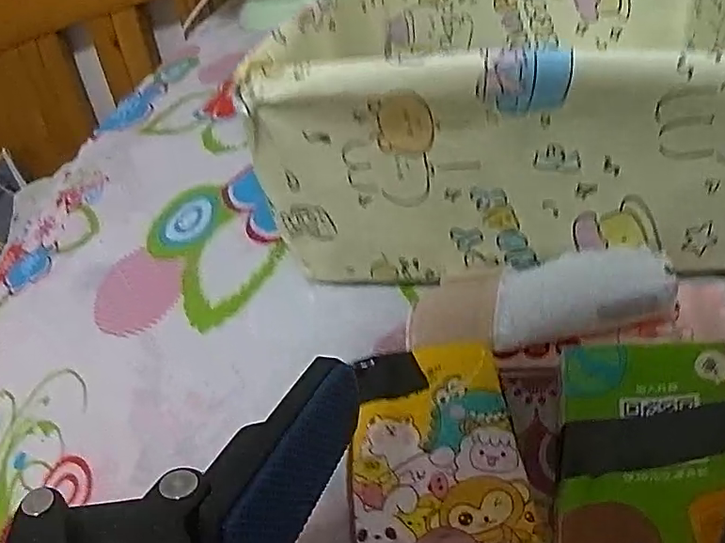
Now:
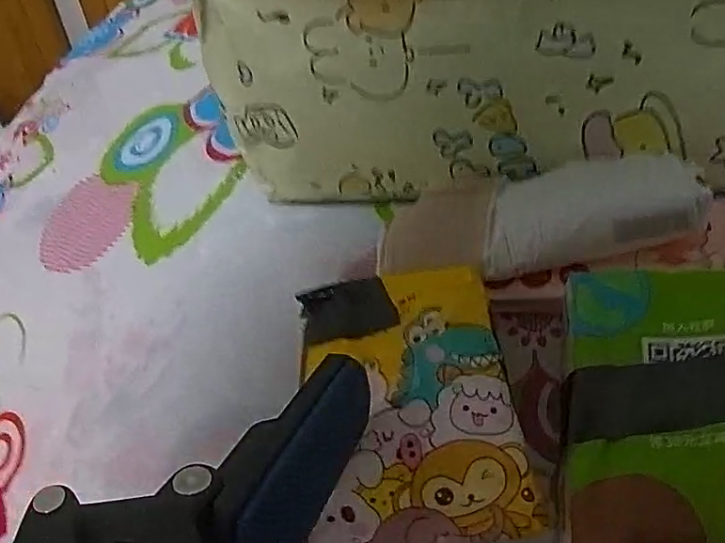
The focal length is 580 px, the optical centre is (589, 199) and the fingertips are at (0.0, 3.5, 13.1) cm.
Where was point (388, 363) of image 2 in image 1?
[420, 418]
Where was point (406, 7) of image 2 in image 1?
[427, 132]
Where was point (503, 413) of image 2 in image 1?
[511, 456]
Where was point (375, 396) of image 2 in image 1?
[410, 442]
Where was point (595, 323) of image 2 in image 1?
[583, 387]
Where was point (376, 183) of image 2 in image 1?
[402, 270]
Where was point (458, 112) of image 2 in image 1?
[470, 214]
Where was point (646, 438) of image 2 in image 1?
[621, 474]
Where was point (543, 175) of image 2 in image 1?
[541, 265]
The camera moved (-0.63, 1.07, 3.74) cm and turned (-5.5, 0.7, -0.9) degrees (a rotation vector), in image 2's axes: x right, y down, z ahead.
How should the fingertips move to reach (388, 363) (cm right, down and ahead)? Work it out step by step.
In image 1: (420, 418)
Lens distortion: too large to triangulate
Estimated depth ≈ 12.2 cm
Right of the camera ≈ -4.5 cm
Down from the camera ≈ 3.7 cm
From the fingertips = (right, down, depth) - fingertips = (-4.5, 3.7, 12.2) - (0.0, 3.5, 13.1) = (-4.5, 0.2, -0.9) cm
Between the fingers? maybe
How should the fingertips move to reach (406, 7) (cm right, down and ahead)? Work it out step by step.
In image 1: (427, 132)
Lens distortion: too large to triangulate
Estimated depth ≈ 13.9 cm
Right of the camera ≈ -4.7 cm
Down from the camera ≈ -5.0 cm
From the fingertips = (right, down, depth) - fingertips = (-4.7, -5.0, 13.9) - (0.0, 3.5, 13.1) = (-4.7, -8.5, 0.8) cm
Between the fingers? no
